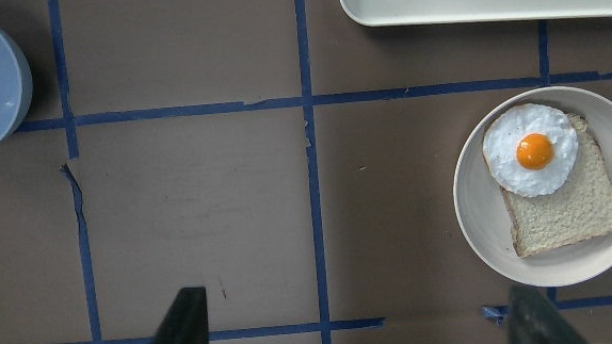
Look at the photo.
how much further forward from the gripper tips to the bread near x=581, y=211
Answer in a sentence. Ignoring sideways offset, the bread near x=581, y=211 is ahead of the fingertips along the tool axis by 33 centimeters.
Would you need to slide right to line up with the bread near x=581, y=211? yes
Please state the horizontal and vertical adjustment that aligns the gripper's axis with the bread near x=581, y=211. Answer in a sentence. Aligning the claw with the bread near x=581, y=211 in the end effector's frame takes 25 centimeters to the right and 7 centimeters down.
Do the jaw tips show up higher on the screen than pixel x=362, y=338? Yes.
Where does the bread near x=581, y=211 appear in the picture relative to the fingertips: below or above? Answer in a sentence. The bread near x=581, y=211 appears above the fingertips in the picture.
